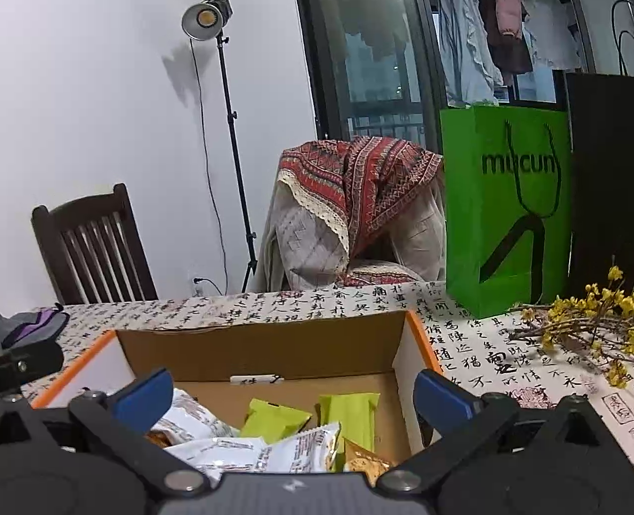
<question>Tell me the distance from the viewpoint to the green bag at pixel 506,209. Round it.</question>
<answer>42 cm.</answer>
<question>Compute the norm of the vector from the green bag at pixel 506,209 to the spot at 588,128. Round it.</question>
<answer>17 cm.</answer>
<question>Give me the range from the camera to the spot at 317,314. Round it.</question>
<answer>53 cm.</answer>
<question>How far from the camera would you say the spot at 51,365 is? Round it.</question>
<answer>15 cm.</answer>
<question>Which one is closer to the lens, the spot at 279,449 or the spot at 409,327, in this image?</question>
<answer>The spot at 279,449.</answer>
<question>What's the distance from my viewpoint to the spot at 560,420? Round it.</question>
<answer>7 cm.</answer>
